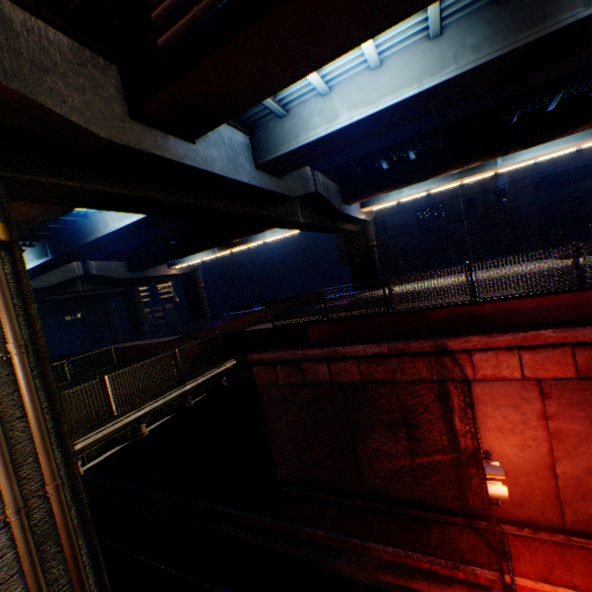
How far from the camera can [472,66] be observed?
847cm

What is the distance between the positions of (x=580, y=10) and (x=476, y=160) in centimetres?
1188

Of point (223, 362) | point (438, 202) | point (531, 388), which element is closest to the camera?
point (531, 388)

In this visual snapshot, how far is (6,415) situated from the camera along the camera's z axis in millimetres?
5070

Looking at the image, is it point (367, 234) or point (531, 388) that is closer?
point (531, 388)

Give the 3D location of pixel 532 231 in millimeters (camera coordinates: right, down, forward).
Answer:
(26972, -7337, 33781)

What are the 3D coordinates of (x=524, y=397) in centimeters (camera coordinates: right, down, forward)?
(672, 297, 869)

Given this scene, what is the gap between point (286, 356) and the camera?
1202 centimetres

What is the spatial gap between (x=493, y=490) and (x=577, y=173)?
39546mm

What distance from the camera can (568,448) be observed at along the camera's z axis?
8406mm

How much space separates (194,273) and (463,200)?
3742cm

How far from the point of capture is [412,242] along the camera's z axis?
130ft

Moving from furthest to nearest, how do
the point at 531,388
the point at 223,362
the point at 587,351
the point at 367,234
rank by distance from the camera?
the point at 367,234, the point at 223,362, the point at 531,388, the point at 587,351

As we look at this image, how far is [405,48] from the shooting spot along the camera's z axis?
9141 mm

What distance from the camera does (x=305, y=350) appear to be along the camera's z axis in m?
11.6

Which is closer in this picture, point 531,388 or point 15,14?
point 15,14

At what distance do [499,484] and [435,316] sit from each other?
4700 mm

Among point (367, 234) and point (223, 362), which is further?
point (367, 234)

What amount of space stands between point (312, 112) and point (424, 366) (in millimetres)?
9769

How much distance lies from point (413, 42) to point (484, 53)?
208 cm

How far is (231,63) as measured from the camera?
638 cm

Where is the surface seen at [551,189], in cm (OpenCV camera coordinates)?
(2806, -1172, 3247)

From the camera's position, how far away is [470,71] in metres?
8.62
